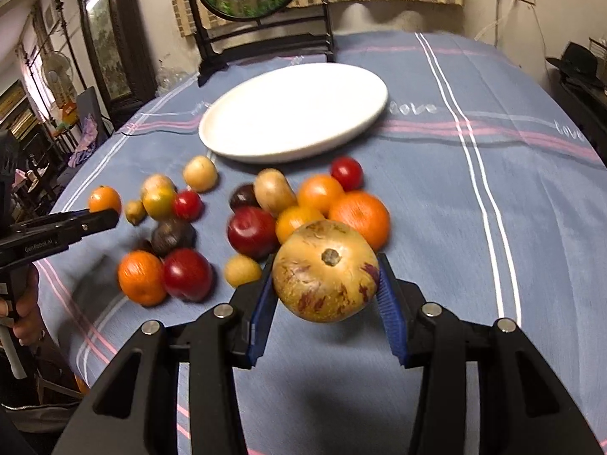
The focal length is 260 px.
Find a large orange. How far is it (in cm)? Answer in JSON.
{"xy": [359, 210], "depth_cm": 17.6}
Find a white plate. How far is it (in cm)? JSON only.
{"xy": [295, 111], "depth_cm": 35.2}
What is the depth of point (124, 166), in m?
0.345
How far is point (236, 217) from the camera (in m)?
0.184
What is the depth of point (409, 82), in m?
0.376
